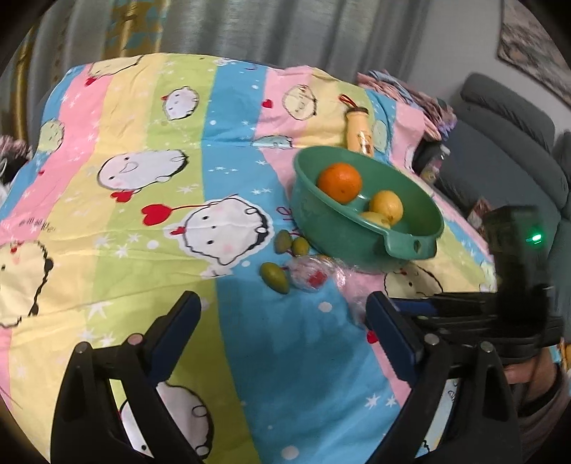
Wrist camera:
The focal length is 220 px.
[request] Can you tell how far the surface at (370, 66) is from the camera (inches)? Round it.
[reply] Approx. 36 inches.
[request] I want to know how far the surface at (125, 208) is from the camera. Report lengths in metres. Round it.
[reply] Approx. 0.22 metres.
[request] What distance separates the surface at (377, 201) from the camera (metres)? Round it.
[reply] Approx. 0.30 metres.
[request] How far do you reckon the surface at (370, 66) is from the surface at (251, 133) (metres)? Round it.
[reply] Approx. 1.03 metres.
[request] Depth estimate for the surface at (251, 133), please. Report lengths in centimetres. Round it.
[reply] Approx. 46 centimetres.
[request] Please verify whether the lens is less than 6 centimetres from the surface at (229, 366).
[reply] No.
